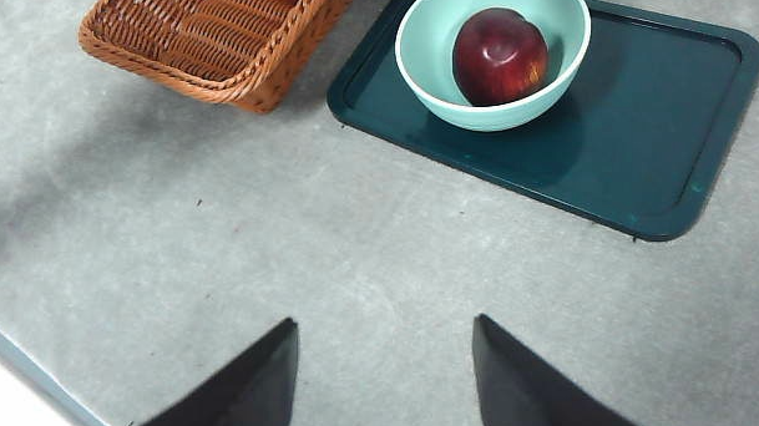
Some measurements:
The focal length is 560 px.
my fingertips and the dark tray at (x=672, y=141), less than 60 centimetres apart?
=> yes
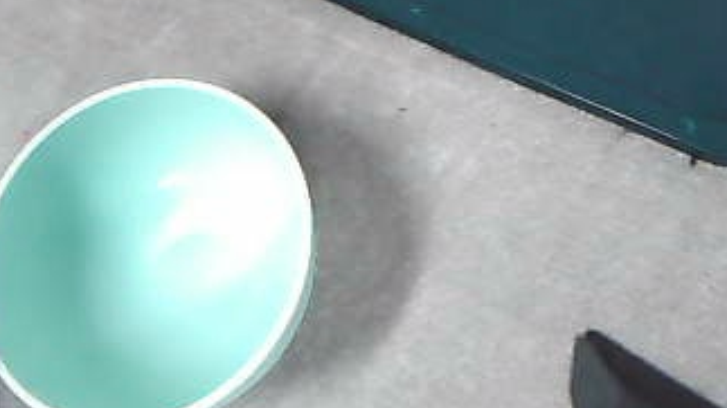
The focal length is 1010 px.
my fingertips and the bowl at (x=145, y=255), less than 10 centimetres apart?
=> no
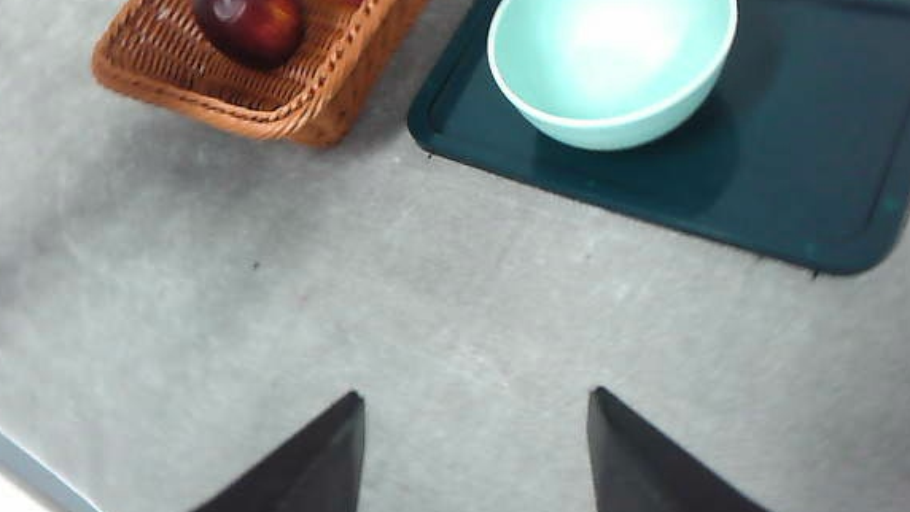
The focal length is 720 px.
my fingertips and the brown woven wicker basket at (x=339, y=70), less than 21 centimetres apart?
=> no
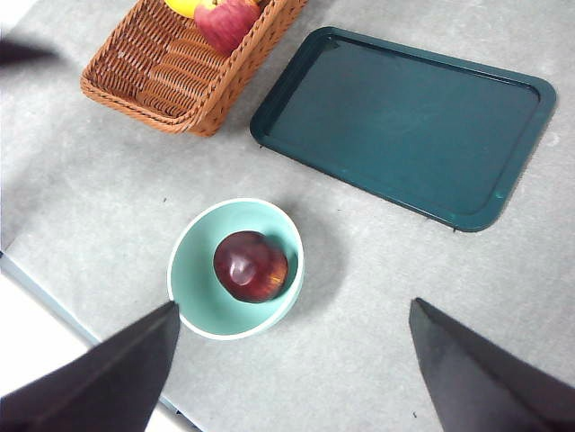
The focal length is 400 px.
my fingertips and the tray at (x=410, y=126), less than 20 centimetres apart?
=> no
